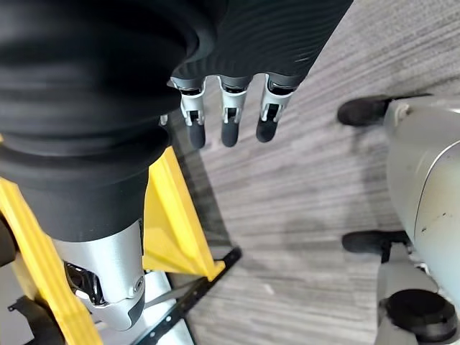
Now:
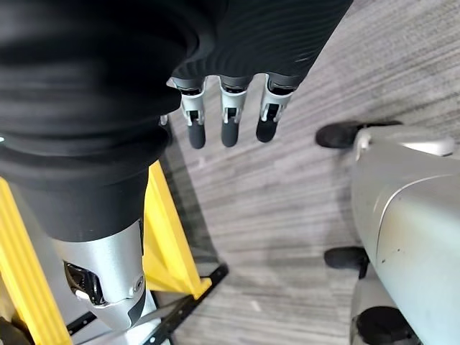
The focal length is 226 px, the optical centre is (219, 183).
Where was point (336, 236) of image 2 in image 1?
[356, 220]
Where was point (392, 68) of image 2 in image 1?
[424, 35]
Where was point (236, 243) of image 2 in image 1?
[249, 227]
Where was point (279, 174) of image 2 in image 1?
[296, 155]
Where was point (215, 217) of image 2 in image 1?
[228, 201]
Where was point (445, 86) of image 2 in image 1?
out of view
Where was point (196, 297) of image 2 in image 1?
[210, 279]
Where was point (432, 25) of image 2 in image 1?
out of view
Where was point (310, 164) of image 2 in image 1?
[330, 143]
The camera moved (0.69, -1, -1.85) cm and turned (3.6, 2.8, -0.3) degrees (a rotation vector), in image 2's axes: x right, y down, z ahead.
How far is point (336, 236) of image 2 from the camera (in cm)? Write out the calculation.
Same point in image 1: (356, 220)
Lens distortion: small
Corrected for the turn = (356, 220) rotated by (-3.6, -2.8, 0.3) degrees = (343, 234)
Parallax in x = 343 - 336 = 7 px, too small to triangulate
Depth ≈ 62.0 cm
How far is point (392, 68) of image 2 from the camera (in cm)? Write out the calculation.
Same point in image 1: (424, 35)
Lens distortion: small
Corrected for the turn = (424, 35) rotated by (-3.6, -2.8, 0.3) degrees = (398, 61)
Parallax in y = 61 - 68 = -7 px, too small to triangulate
Depth ≈ 48.2 cm
